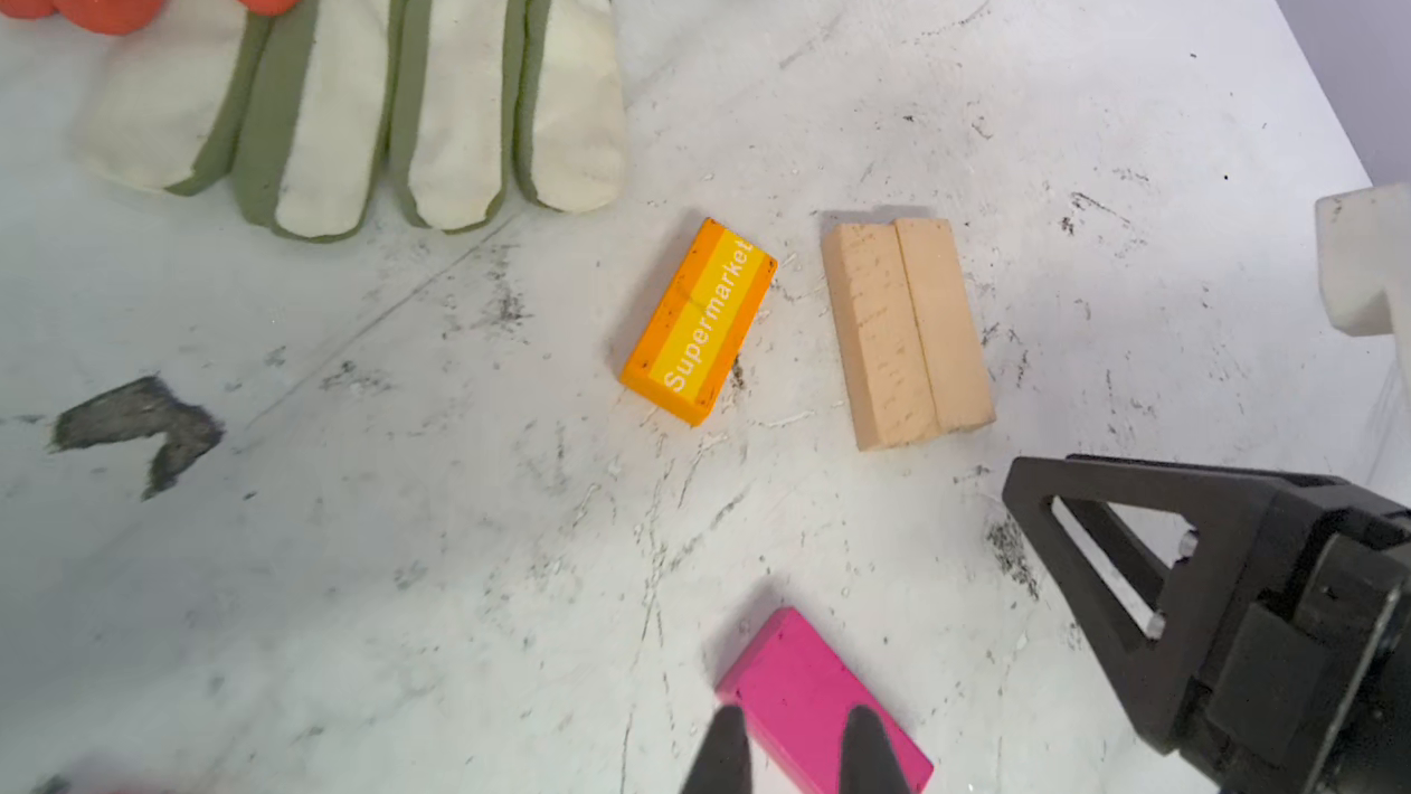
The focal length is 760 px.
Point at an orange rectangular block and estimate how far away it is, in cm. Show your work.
Position in the image: (684, 353)
Endpoints: (658, 405), (749, 242)
Span in pixels = sqrt((749 - 658)^2 + (405 - 242)^2) = 187 px
True span ≈ 5.9 cm
Depth = focal length * true span / span in pixels = 760 * 5.9 / 187 = 24.0 cm
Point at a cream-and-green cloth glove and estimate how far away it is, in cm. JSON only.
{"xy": [438, 69], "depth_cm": 23.2}
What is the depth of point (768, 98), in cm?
29.5
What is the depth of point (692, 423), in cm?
23.4
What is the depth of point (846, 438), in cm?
25.9
